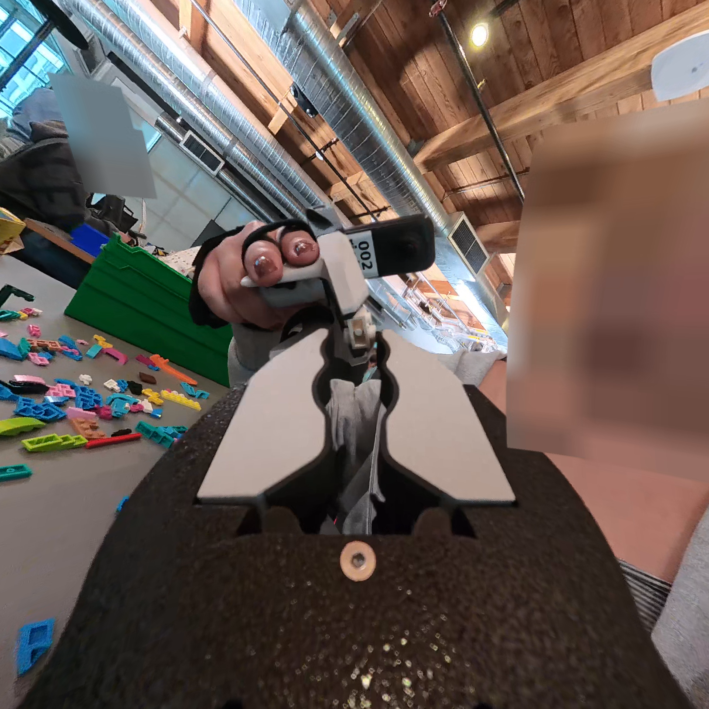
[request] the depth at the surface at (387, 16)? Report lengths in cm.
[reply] Around 239.5 cm.
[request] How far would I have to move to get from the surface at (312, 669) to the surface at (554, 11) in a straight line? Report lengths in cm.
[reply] Around 310.8 cm.
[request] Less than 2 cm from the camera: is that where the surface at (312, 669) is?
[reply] No.
